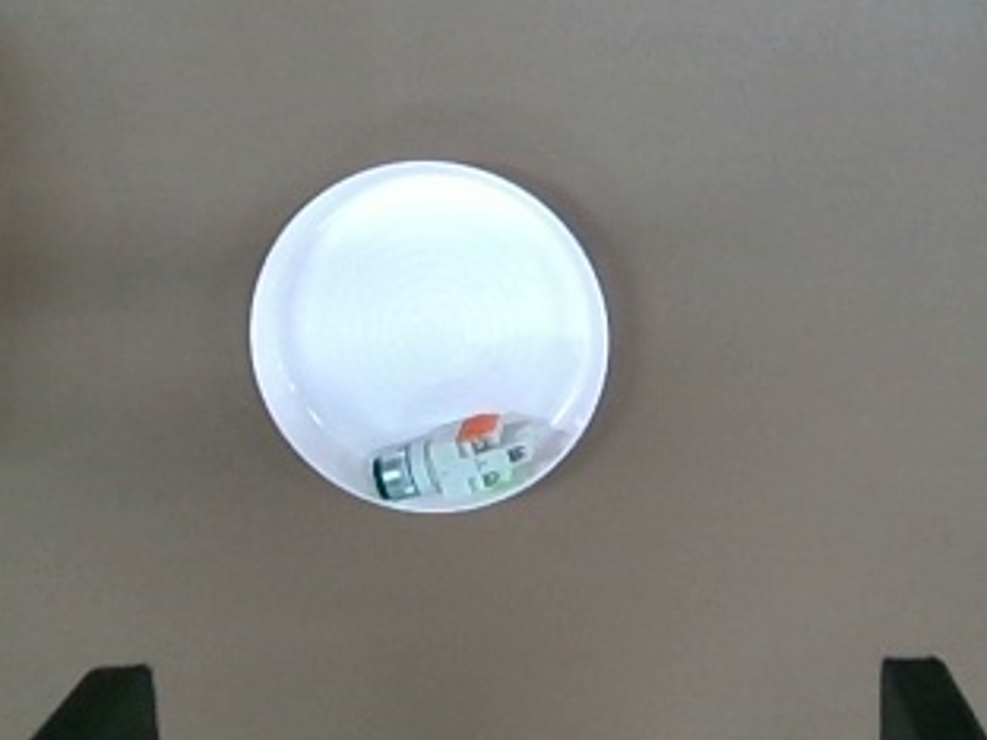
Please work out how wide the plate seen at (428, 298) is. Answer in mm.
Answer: about 181 mm
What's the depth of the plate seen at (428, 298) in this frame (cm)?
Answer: about 63.4 cm
